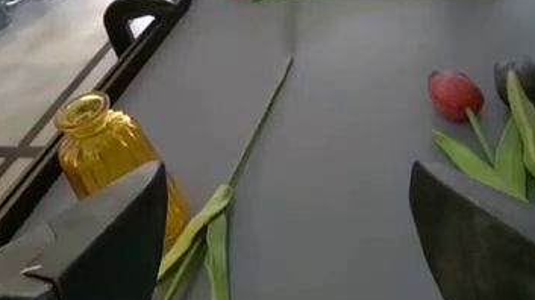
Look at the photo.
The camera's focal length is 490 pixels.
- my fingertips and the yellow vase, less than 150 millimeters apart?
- no
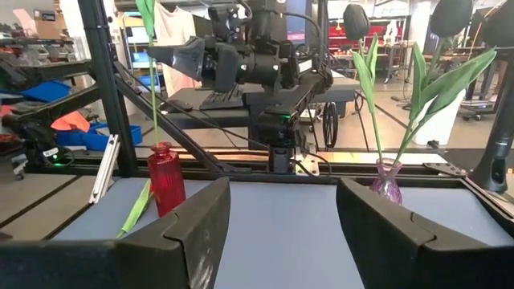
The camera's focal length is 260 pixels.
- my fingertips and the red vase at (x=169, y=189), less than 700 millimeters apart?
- yes
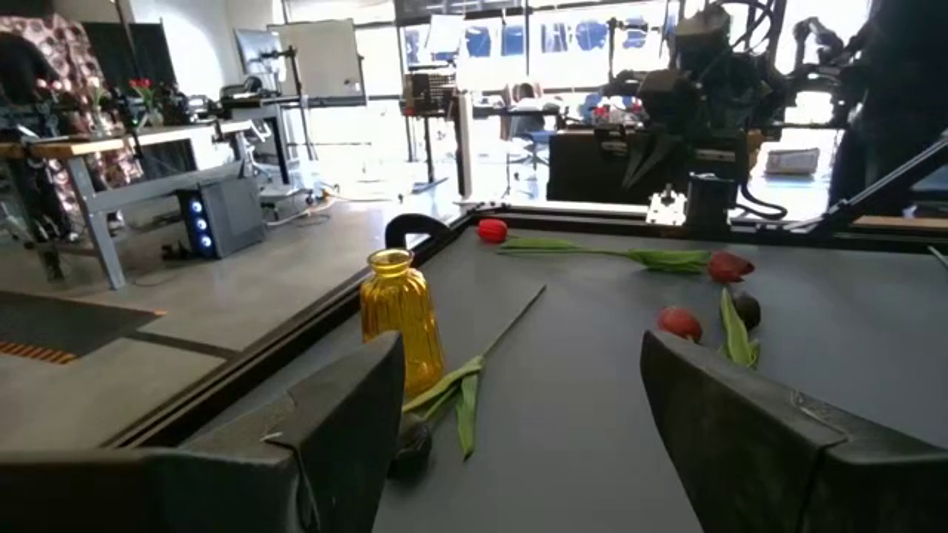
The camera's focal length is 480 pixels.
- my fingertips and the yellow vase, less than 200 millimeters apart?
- no
